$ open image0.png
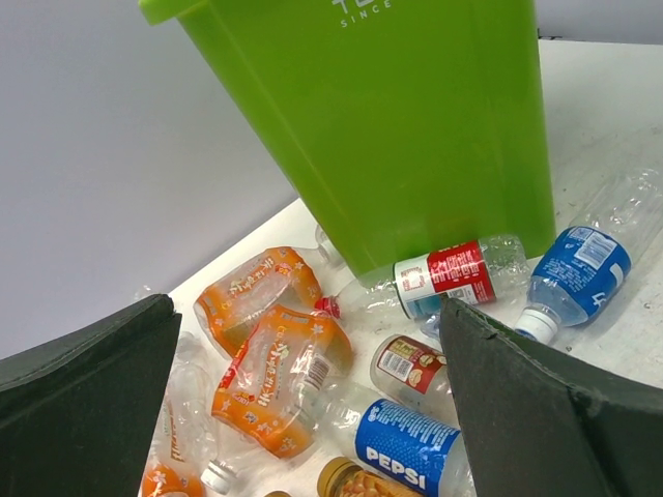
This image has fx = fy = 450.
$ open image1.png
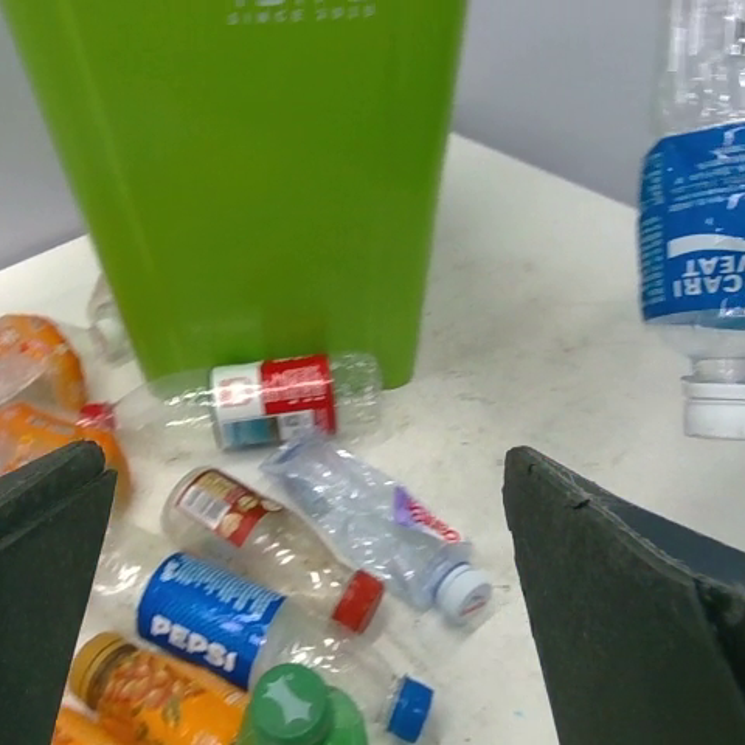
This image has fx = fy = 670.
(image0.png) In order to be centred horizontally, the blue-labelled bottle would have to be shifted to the left.
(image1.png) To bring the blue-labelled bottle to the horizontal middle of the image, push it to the left.
